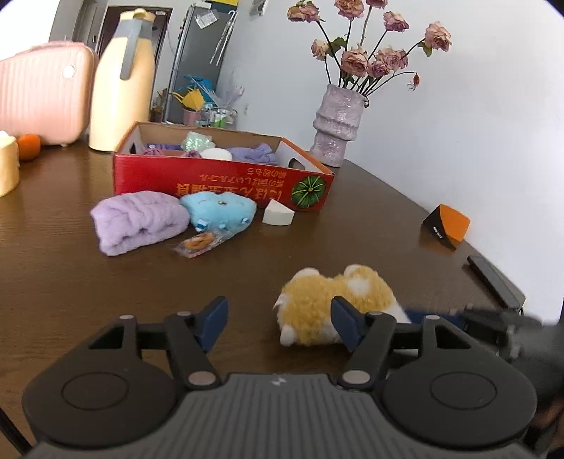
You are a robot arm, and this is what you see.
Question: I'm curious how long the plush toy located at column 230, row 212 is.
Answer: 79 millimeters

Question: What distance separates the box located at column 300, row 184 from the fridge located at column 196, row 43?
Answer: 2989 millimeters

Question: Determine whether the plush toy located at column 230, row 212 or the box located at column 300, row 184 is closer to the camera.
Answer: the plush toy

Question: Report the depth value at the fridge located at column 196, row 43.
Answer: 2296 millimeters

